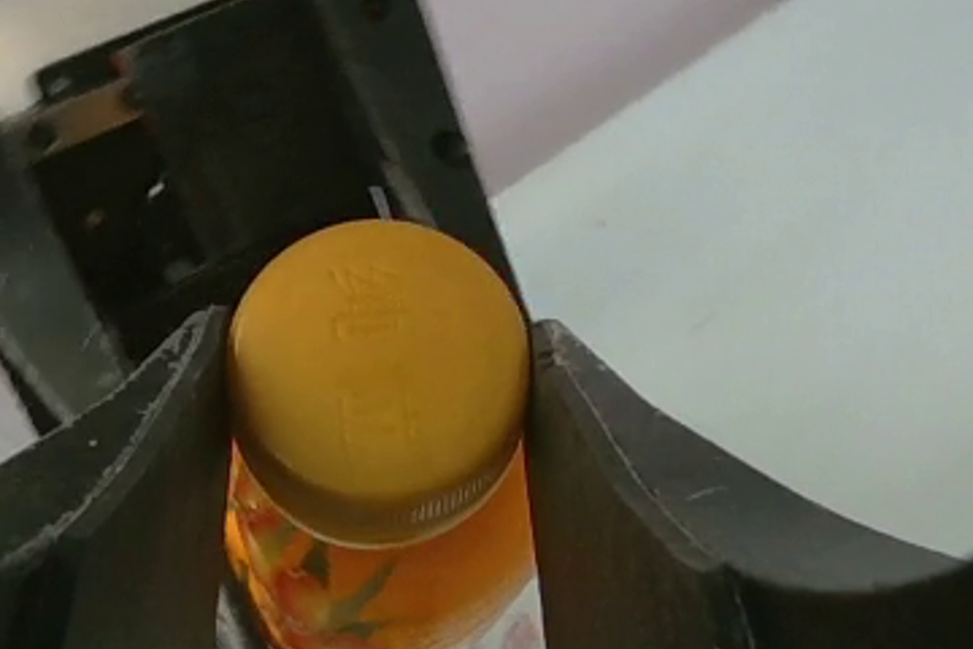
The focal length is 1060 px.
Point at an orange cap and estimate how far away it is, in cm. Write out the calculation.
Location: (374, 342)
Edges: (379, 220), (379, 544)
Size in the image = 544 - 220 = 324 px
Actual size: about 4.2 cm
Distance from the camera = focal length * actual size / size in the image = 1060 * 4.2 / 324 = 13.7 cm
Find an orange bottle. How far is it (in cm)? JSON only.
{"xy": [387, 290], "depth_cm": 13.9}
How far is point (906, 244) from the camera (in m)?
0.698
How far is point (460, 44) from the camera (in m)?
0.910
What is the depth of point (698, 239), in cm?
77.8
